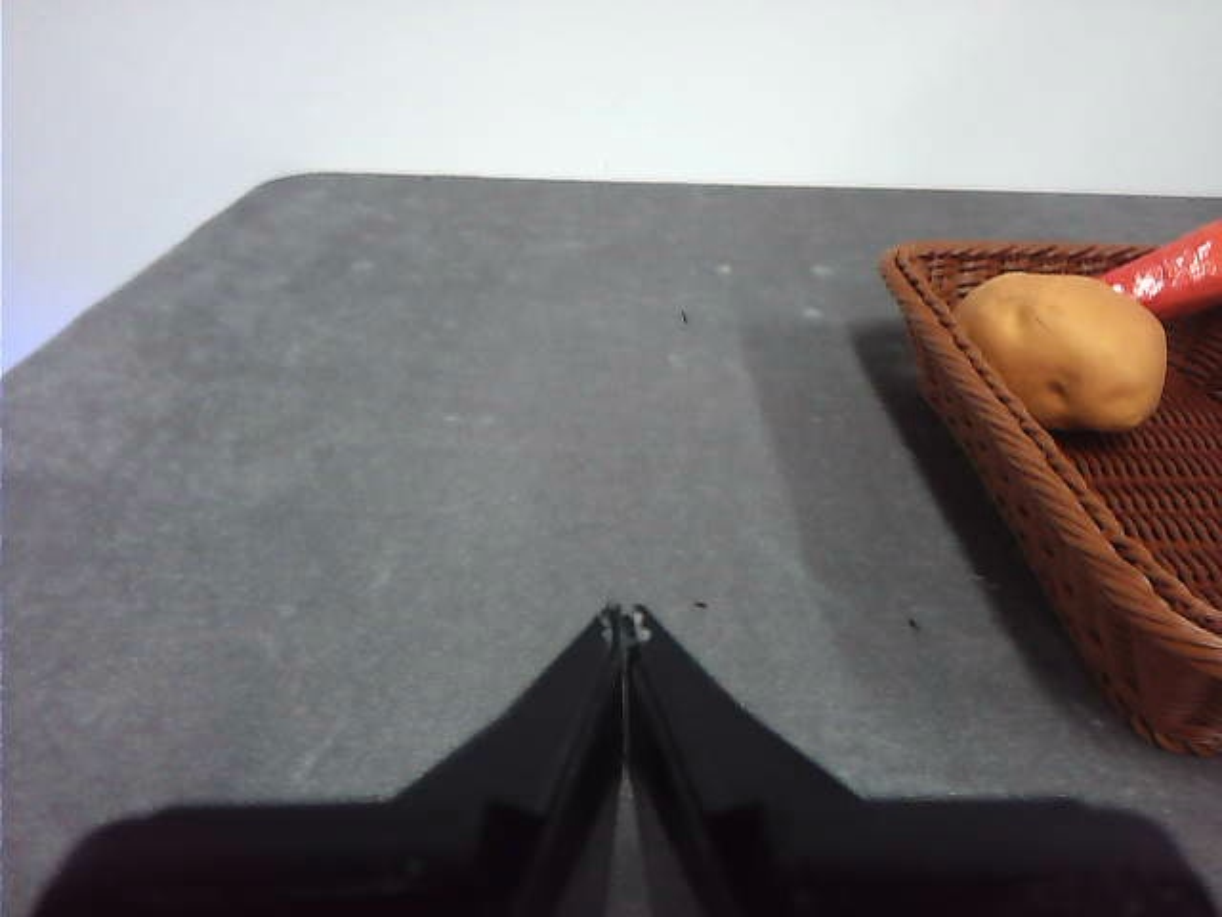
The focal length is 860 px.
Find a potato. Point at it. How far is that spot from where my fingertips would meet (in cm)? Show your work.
Where the fingertips would meet: pixel (624, 634), depth: about 13.3 cm
Potato: pixel (1075, 344), depth: about 34.4 cm
Ahead = object depth - fingertip depth = 34.4 - 13.3 = 21.1 cm
Right of the fingertips: about 17.8 cm
Down from the fingertips: about -7.2 cm
Total distance = sqrt(ahead^2 + right^2 + down^2) = sqrt(21.1^2 + 17.8^2 + (-7.2)^2) = 28.5 cm
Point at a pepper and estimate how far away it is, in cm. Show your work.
Pixel: (1177, 277)
Opposite edges: (1159, 247), (1191, 312)
Size in the image = sqrt((1191 - 1159)^2 + (312 - 247)^2) = 72 px
Real size: about 3.5 cm
Distance from the camera = focal length * real size / size in the image = 860 * 3.5 / 72 = 41.8 cm
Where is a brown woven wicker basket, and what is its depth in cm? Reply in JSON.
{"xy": [1156, 505], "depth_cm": 33.7}
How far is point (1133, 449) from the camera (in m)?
0.371
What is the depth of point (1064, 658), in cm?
29.0
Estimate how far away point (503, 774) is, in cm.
8.3
